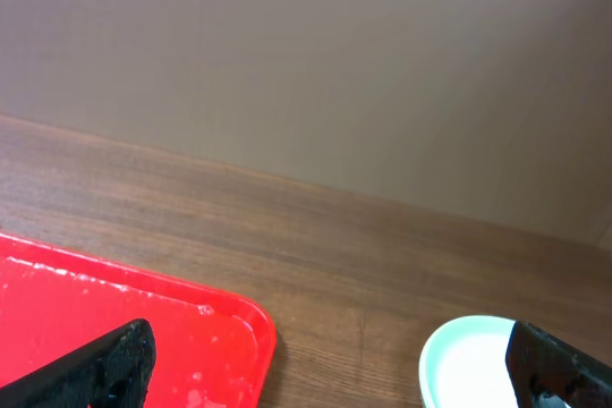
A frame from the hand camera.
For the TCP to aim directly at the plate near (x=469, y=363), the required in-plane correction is 128 mm right and 206 mm down.
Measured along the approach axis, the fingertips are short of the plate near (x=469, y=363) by 177 mm.
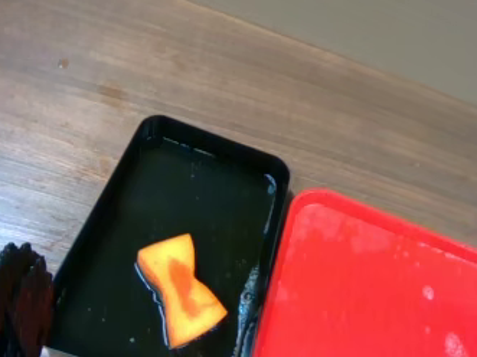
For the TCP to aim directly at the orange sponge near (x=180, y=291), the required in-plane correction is 95 mm left and 271 mm down.
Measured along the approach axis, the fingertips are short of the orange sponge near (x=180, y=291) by 244 mm.
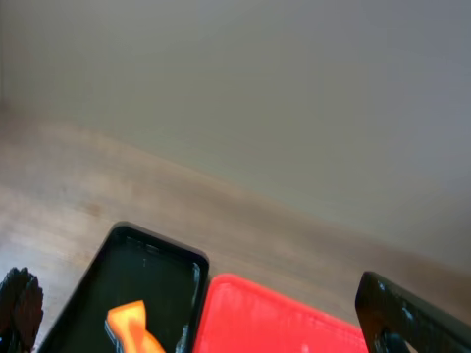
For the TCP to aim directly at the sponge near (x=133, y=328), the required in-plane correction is 91 mm left and 313 mm down.
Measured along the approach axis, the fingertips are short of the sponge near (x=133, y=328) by 232 mm.
